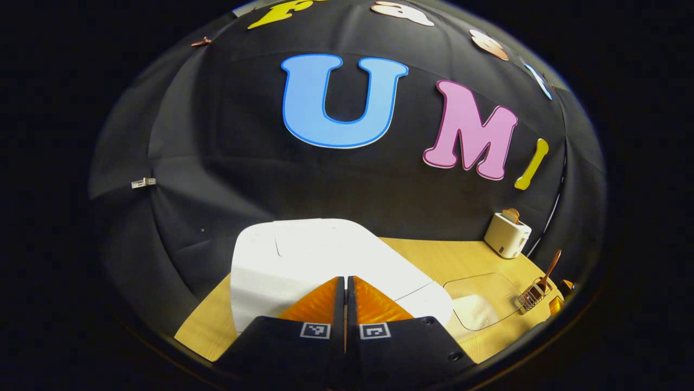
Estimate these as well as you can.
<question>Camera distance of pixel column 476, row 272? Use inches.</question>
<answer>16.8 inches.</answer>
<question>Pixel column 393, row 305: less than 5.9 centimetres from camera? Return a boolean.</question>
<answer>False</answer>
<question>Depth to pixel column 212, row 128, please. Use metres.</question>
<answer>0.383 metres.</answer>
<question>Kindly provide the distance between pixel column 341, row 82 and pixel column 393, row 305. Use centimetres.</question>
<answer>46.7 centimetres.</answer>
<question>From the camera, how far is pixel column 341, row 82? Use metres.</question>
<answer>0.331 metres.</answer>
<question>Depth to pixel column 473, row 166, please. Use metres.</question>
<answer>0.431 metres.</answer>
